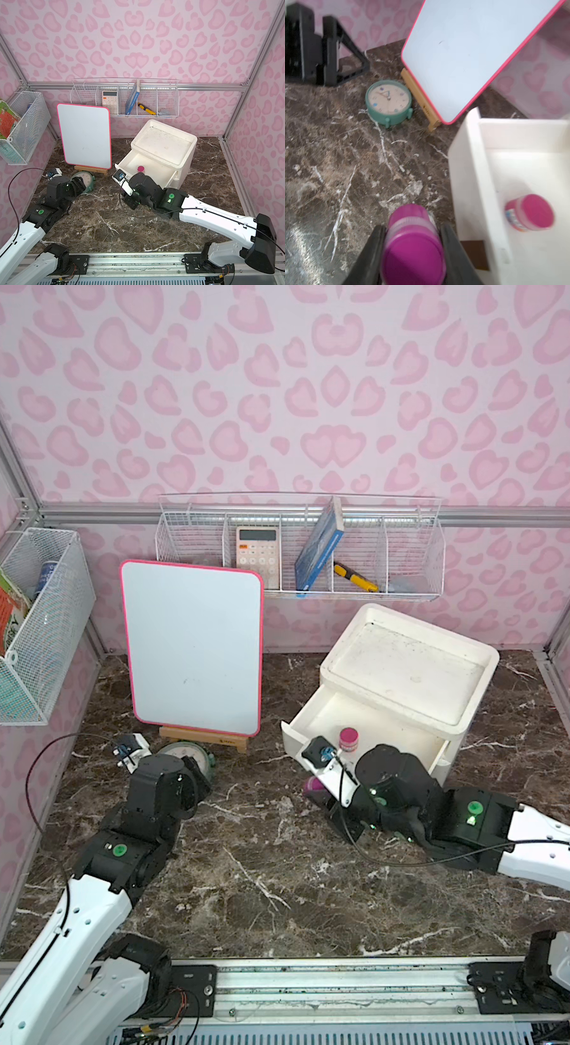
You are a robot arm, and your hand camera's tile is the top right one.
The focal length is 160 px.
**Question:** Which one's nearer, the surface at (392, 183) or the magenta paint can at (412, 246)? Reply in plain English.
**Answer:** In the comparison between the surface at (392, 183) and the magenta paint can at (412, 246), the closer to the camera is the magenta paint can at (412, 246).

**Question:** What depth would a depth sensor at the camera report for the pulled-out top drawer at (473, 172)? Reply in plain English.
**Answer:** From where the picture was taken, the pulled-out top drawer at (473, 172) is about 16.0cm away.

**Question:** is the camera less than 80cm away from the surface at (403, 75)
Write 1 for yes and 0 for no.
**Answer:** 1

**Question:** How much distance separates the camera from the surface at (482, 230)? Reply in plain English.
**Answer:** In camera coordinates, the surface at (482, 230) has a depth of 14.3cm.

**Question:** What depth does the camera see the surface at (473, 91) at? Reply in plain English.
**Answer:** The distance from the camera to the surface at (473, 91) is 34.3cm.

